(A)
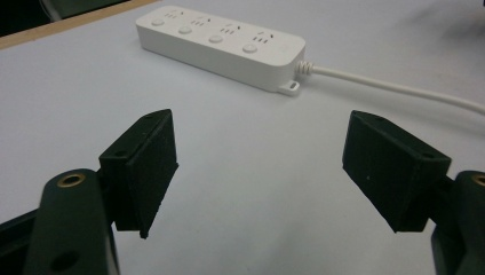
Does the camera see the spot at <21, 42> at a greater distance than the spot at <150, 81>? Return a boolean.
true
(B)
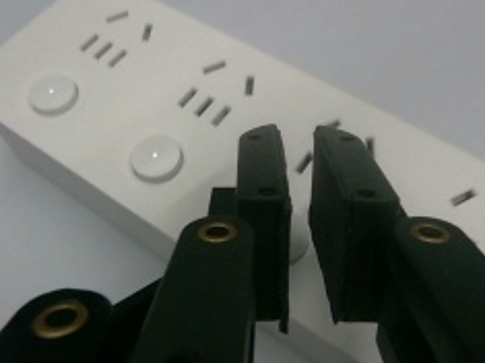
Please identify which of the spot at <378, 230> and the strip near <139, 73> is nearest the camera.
Checking the spot at <378, 230> against the strip near <139, 73>, the one with less depth is the spot at <378, 230>.
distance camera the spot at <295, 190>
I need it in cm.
In camera coordinates, the spot at <295, 190> has a depth of 11.1 cm.
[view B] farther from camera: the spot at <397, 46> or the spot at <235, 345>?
Between the spot at <235, 345> and the spot at <397, 46>, the one that lies farther from the camera is the spot at <397, 46>.
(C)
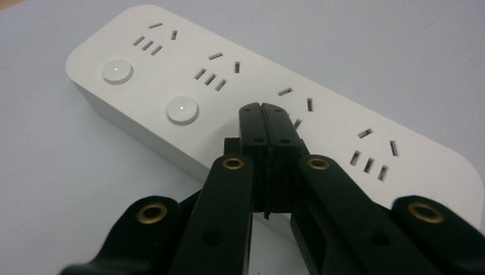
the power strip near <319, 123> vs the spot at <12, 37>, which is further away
In terms of distance to the camera, between the power strip near <319, 123> and the spot at <12, 37> the larger belongs to the spot at <12, 37>.
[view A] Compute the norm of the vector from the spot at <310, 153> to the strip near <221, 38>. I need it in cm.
The 3D distance between the spot at <310, 153> and the strip near <221, 38> comes to 15.7 cm.
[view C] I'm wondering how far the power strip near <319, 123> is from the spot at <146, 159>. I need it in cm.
From the spot at <146, 159> to the power strip near <319, 123> it is 9.5 cm.
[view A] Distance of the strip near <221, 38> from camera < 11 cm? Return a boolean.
false
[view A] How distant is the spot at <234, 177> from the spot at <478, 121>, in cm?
The Euclidean distance from the spot at <478, 121> to the spot at <234, 177> measures 22.5 cm.
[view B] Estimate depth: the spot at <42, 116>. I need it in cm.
Measured from the camera, the spot at <42, 116> is 14.0 cm away.
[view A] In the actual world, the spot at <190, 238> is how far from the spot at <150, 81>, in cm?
The segment joining the spot at <190, 238> and the spot at <150, 81> has a length of 18.4 cm.
